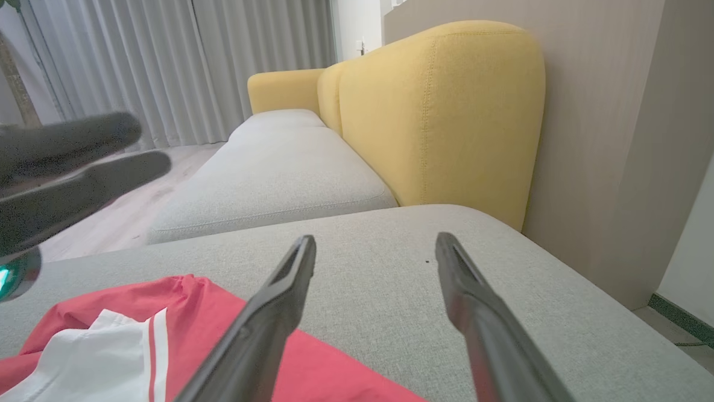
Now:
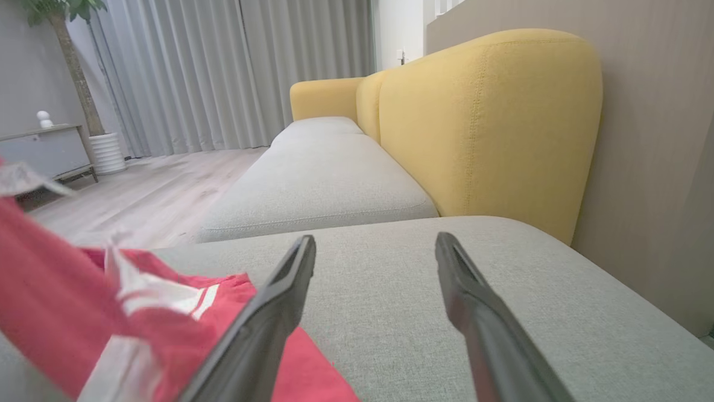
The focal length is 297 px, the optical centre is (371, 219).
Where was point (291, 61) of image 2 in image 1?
[248, 52]
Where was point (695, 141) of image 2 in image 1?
[626, 127]
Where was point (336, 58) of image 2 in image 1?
[296, 49]
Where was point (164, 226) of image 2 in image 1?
[115, 230]
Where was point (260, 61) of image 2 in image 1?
[215, 51]
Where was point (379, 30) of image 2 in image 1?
[338, 20]
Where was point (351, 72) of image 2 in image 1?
[312, 63]
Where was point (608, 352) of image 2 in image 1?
[542, 326]
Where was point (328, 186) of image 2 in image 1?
[286, 180]
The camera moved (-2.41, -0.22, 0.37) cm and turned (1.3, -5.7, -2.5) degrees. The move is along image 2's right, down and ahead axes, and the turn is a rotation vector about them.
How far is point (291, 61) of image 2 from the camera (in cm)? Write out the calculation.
Match in image 1: (248, 52)
Lens distortion: small
With the camera's turn undone = (248, 52) rotated by (-1.3, 5.7, 2.5) degrees = (289, 62)
Parallax in x = 289 - 291 = -2 px, too small to triangulate
Estimated depth ~ 324.7 cm
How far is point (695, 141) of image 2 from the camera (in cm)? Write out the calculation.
Match in image 1: (626, 127)
Lens distortion: too large to triangulate
Estimated depth ~ 41.6 cm
